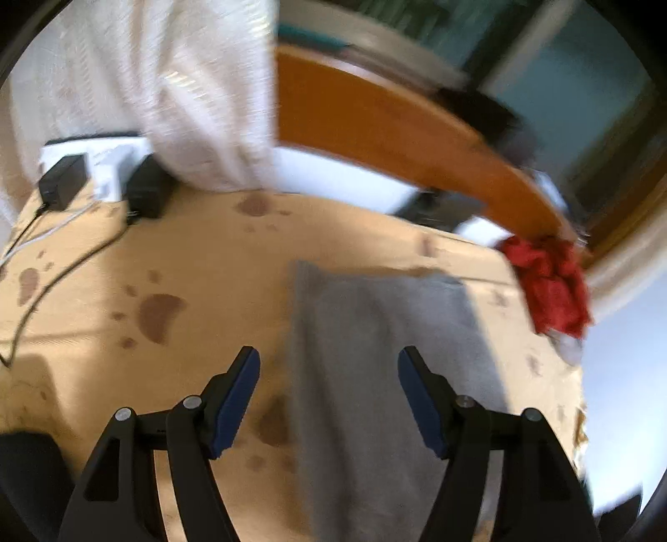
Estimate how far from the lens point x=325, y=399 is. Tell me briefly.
Point x=325, y=399 sits 7.0in from the camera.

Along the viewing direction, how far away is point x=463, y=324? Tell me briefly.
The camera's distance to point x=463, y=324 comes out to 10.8in.

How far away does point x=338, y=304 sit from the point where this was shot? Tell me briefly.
The estimated depth of point x=338, y=304 from the camera is 8.7in.

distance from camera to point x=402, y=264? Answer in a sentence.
Relative to the camera, point x=402, y=264 sits at a depth of 11.8in.

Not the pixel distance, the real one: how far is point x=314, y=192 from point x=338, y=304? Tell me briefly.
distance from point x=314, y=192 to point x=338, y=304 is roughly 7.0in

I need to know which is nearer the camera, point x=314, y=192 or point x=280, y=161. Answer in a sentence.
Looking at point x=314, y=192 and point x=280, y=161, what sits nearer the lens is point x=280, y=161.

